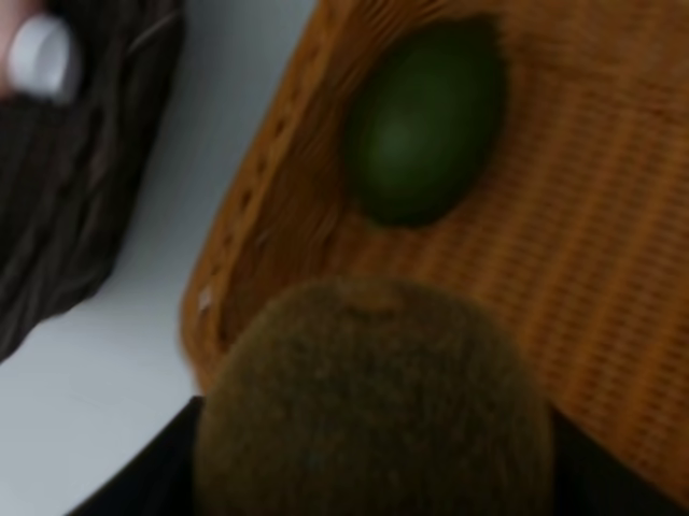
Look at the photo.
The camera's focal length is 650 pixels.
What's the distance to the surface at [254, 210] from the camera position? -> 23.4 cm
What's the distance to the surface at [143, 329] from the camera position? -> 29.4 cm
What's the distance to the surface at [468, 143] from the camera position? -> 24.4 cm
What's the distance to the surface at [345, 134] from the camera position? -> 25.6 cm
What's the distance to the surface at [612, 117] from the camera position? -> 27.2 cm
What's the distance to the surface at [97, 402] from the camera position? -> 29.3 cm
